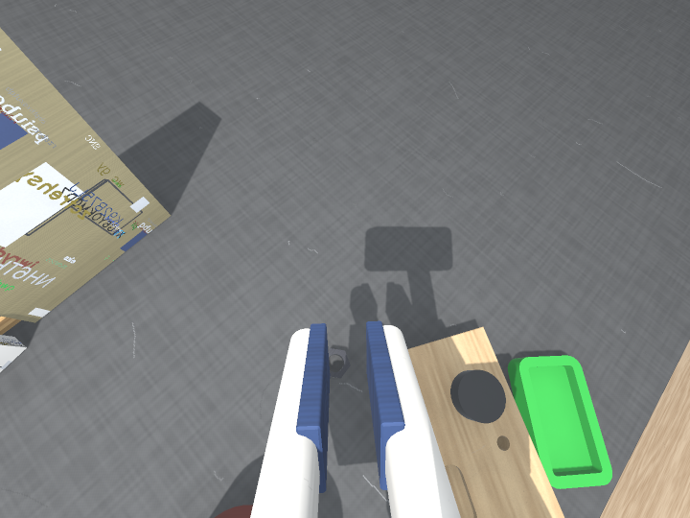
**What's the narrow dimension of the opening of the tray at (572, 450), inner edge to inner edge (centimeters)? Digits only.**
4

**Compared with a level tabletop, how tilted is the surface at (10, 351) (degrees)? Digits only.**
89

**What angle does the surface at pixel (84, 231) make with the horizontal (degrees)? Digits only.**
90

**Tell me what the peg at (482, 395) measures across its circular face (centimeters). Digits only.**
3

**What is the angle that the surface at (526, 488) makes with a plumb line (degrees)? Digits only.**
90

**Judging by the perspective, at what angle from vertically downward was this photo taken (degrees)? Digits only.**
22

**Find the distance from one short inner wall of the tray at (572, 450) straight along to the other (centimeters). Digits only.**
7

